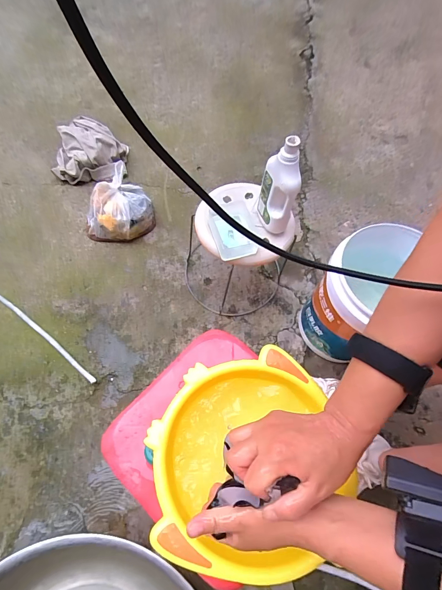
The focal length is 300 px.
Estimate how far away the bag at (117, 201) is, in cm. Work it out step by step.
Edge pixels: (121, 161), (121, 242)
Real size ≈ 31.8 cm
Size in pixels = 242 - 161 = 81 px
Distance from the camera = focal length · real size / size in pixels = 300 · 31.8 / 81 = 117.8 cm
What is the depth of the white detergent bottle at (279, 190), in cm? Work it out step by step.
Edge pixels: (293, 135), (268, 232)
Real size ≈ 24.5 cm
Size in pixels = √((293 - 268)² + (232 - 135)²) = 100 px
Distance from the camera = focal length · real size / size in pixels = 300 · 24.5 / 100 = 73.5 cm
